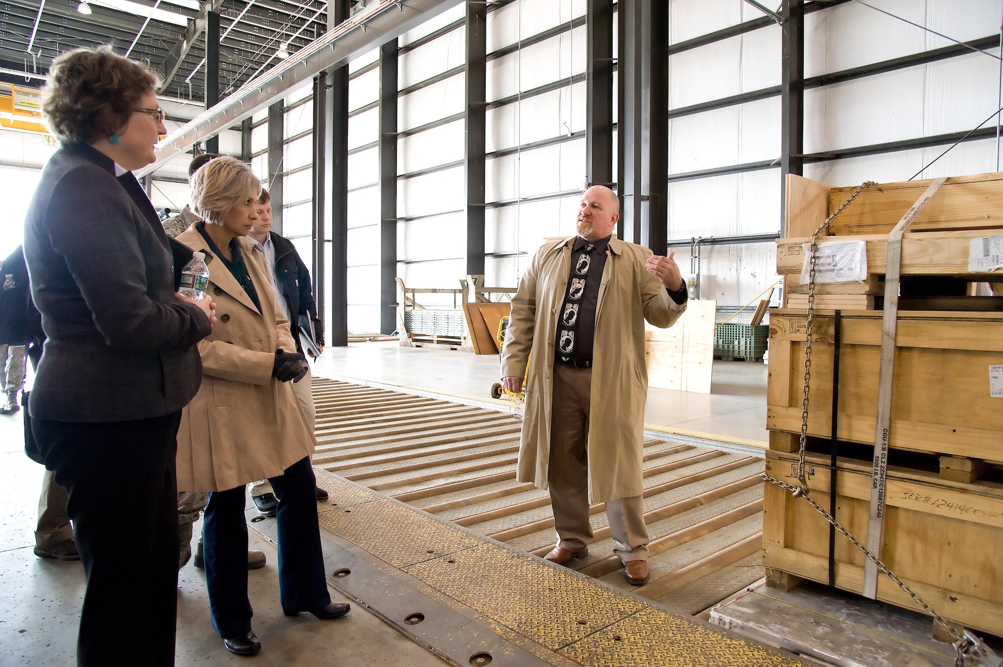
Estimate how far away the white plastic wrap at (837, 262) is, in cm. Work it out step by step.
Opposite edges: (802, 263), (867, 261)
Physical span ≈ 26.0 cm
Span in pixels = √((867 − 802)² + (263 − 261)²) = 65 px
Focal length ≈ 630 px
Depth = focal length × physical span ÷ span in pixels = 630 × 26.0 ÷ 65 = 252.0 cm
